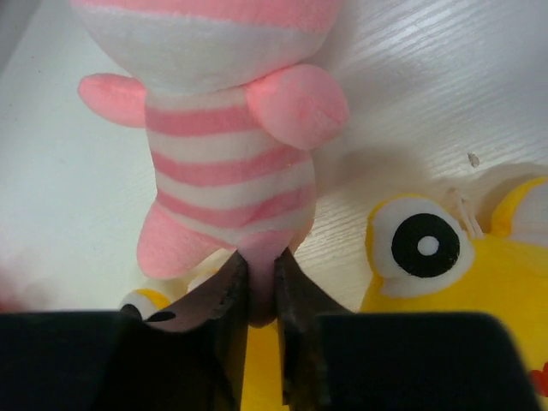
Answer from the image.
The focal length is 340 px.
Estimate the distance between the camera and the spot at 302,92. A rough figure will do.
11 cm
The spot at 519,126: more than 20 cm from the lens or not? True or false?
false
How much distance lies between the spot at 430,285 and the spot at 302,92, point to point? A rough figure will do.
8 cm
Say whether the spot at 165,162 is located less than 20 cm from the camera that shot this. True or false?
true
